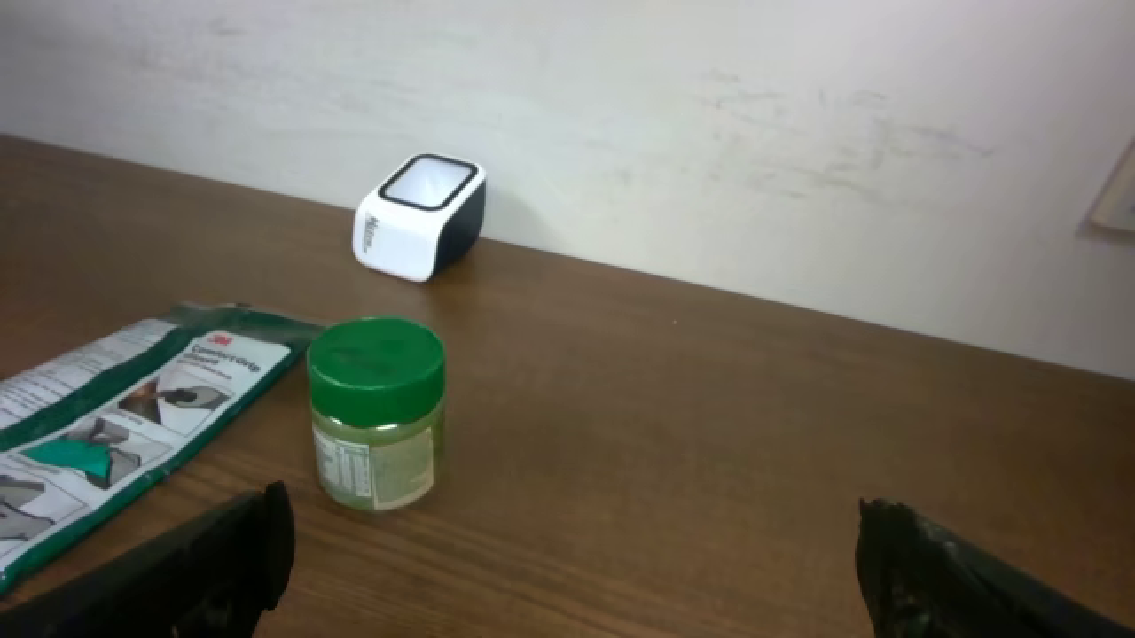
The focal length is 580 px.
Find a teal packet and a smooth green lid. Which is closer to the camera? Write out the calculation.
Teal packet: pixel (112, 413), depth ≈ 31.5 cm
Smooth green lid: pixel (376, 357), depth ≈ 28.0 cm
Comparison: 28.0 < 31.5
Answer: smooth green lid
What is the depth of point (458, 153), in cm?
61.3
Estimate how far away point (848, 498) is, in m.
0.360
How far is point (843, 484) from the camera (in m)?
0.371
